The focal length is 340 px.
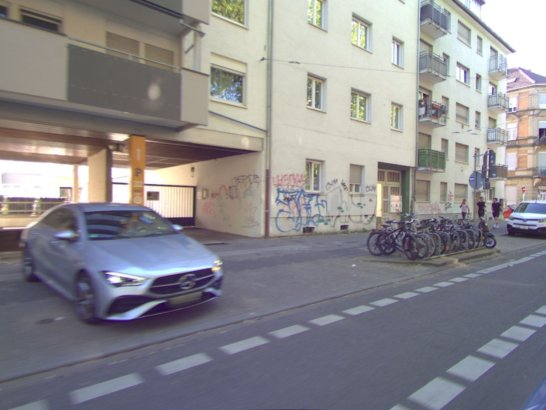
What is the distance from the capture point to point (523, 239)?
14144 mm

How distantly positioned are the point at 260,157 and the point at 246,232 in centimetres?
291

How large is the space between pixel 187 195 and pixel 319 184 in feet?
24.0

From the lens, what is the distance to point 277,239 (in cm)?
1223

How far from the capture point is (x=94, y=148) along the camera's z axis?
1323 centimetres

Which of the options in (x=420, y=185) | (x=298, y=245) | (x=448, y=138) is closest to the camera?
(x=298, y=245)

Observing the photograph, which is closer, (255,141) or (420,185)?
(255,141)

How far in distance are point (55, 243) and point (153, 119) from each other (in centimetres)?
529

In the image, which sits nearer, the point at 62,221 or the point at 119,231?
the point at 62,221

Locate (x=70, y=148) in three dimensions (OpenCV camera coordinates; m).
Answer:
(-7.67, -2.08, 13.27)

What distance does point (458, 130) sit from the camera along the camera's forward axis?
22.3 m

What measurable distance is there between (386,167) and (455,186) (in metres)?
7.37

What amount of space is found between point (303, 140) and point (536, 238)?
446 inches

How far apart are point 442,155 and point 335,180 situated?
8829 mm

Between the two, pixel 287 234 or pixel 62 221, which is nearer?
pixel 62 221

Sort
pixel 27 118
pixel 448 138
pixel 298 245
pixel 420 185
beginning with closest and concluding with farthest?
pixel 27 118, pixel 298 245, pixel 420 185, pixel 448 138

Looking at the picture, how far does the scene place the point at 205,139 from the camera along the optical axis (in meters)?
11.4

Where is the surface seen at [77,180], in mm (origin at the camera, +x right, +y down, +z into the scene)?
(-10780, -1319, 19335)

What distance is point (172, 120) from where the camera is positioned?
9.80 m

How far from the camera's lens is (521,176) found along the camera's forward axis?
3943cm

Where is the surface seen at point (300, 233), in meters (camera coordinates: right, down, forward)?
(1.14, 1.12, 13.79)

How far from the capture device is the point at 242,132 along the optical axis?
1218 centimetres

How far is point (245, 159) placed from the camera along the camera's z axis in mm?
13611
